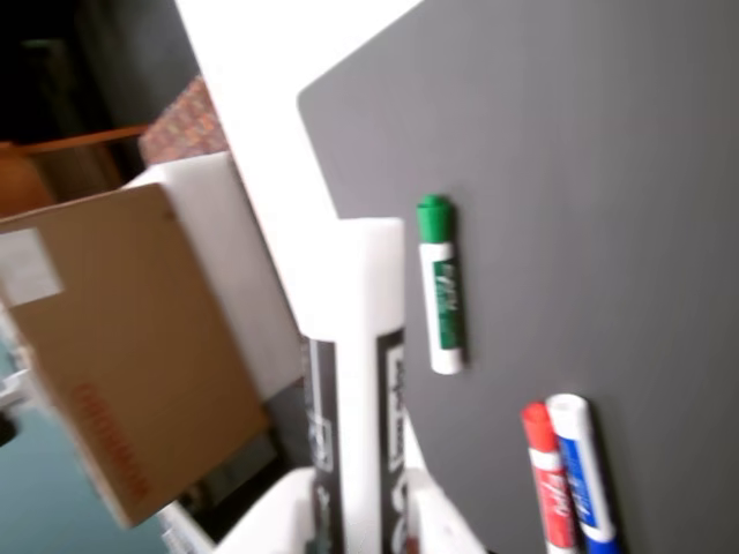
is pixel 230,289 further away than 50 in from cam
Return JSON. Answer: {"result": false}
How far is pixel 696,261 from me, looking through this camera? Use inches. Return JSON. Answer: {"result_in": 6.6}
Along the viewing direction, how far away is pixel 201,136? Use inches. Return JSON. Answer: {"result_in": 30.0}
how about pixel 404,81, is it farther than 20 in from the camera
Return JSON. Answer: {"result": false}
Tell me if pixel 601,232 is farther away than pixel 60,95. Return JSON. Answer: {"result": false}
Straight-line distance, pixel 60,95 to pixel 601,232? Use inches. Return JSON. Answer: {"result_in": 142.9}
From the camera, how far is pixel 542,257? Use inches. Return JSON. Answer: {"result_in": 8.5}
